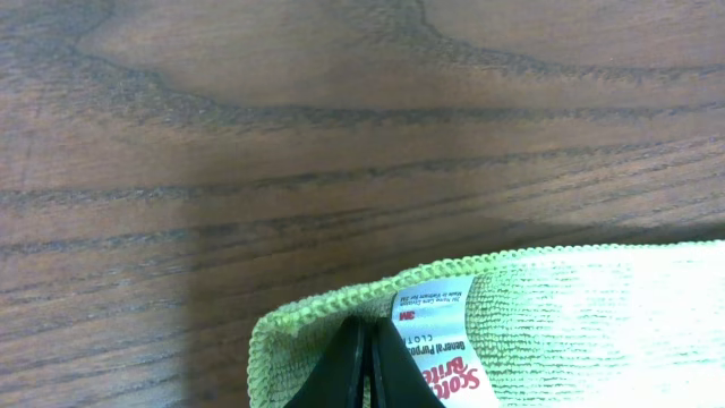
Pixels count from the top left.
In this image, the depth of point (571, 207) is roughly 110 mm.
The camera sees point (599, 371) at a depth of 104 mm.
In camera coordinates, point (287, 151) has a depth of 100 mm.
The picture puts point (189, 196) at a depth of 96 mm.
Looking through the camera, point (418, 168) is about 104 mm away.
